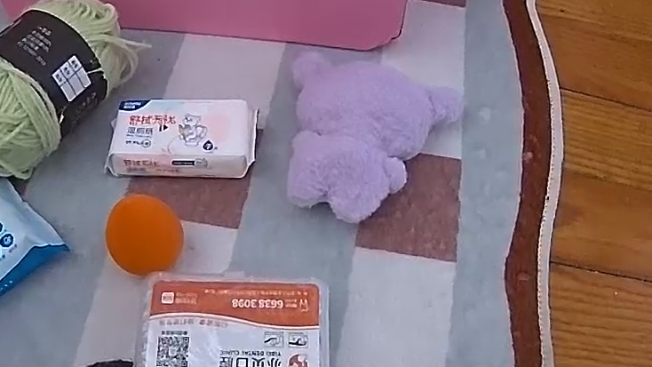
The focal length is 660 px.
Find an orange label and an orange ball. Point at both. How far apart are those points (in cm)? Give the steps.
Orange label: at (237, 337), depth: about 29.8 cm
Orange ball: at (144, 234), depth: about 31.9 cm
Difference across the image: about 6.7 cm
Depth difference = 31.9 - 29.8 = 2.1 cm
Total distance = sqrt(difference across the image^2 + depth difference^2) = sqrt(6.7^2 + 2.1^2) = 7.0 cm
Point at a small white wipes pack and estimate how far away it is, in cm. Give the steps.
Location: (180, 139)
Edge pixels: (111, 136), (255, 139)
Size in the image = sqrt((255 - 111)^2 + (139 - 136)^2) = 144 px
True size: about 8.3 cm
Depth = focal length * true size / size in the image = 660 * 8.3 / 144 = 38.0 cm
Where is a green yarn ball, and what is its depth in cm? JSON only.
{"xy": [14, 92], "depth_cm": 32.3}
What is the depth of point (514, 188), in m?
0.377
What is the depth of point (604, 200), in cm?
38.2
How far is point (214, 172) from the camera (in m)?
0.367
